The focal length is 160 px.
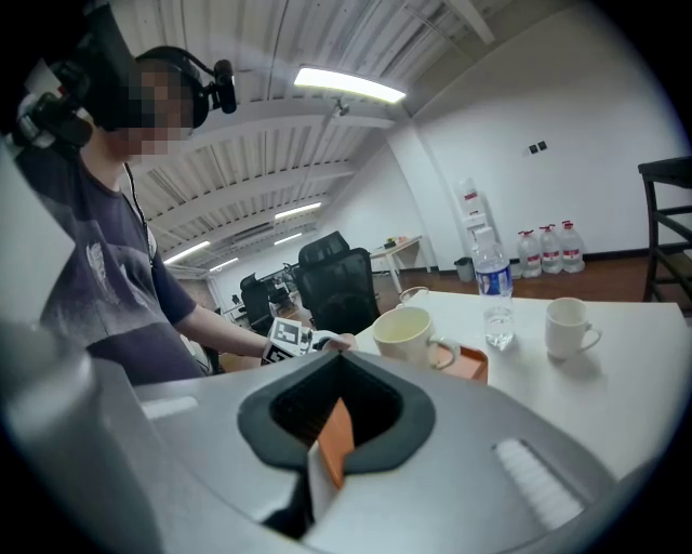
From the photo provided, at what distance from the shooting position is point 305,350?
0.313m

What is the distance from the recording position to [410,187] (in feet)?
7.950

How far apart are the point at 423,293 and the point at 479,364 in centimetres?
25.9

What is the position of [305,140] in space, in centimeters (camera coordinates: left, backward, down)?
(62.5, -225.7, -218.1)

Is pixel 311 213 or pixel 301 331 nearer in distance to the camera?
pixel 301 331

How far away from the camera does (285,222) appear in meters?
4.805

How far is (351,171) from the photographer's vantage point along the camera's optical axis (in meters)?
3.530

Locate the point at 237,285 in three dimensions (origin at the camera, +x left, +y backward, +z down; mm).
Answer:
(3301, -4575, 443)

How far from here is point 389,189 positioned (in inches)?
118.60

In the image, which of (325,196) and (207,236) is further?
(325,196)

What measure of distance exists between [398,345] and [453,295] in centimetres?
43.7

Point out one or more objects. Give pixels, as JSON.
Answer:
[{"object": "water bottle", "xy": [492, 285]}, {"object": "white cup", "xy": [564, 326]}, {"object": "cream cup", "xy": [406, 337]}]

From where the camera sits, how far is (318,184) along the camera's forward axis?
4115 mm

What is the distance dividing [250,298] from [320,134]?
101.32 inches

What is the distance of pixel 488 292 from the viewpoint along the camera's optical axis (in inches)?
8.95

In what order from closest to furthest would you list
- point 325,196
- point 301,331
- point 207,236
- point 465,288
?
point 301,331 → point 465,288 → point 207,236 → point 325,196

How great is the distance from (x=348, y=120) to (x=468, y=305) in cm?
248.4

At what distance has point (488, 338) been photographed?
25.4cm
